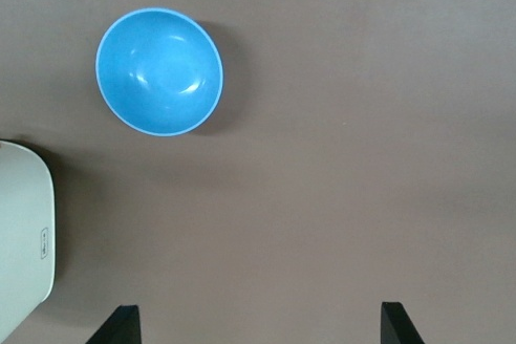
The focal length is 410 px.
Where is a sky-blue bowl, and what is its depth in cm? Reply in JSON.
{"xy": [157, 61], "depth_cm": 47.0}
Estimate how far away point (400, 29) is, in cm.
47.3
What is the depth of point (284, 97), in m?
0.494
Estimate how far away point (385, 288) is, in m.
0.572
